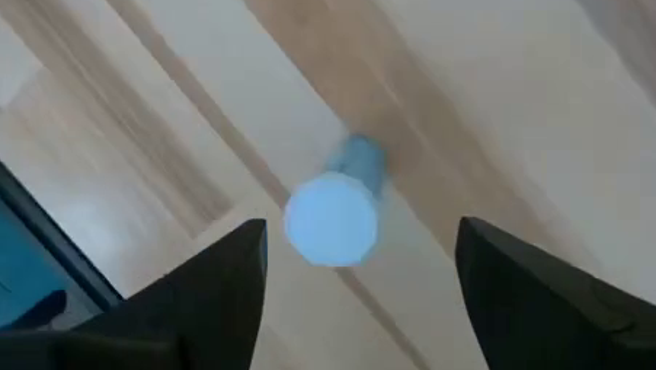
Verify: the spot at pixel 21,166 has smaller depth from the camera than the pale-blue bottle located at 332,216. no
The spot at pixel 202,257 is how far from the camera? Answer in inches. Close to 3.3 inches.
depth from camera for the spot at pixel 396,153
Answer in inches. It's about 7.4 inches away.
Quick one: depth of the spot at pixel 640,124? Answer in inches. Approximately 6.6 inches.
camera to the spot at pixel 601,111 distance pls
Answer in inches. Depth: 6.6 inches.
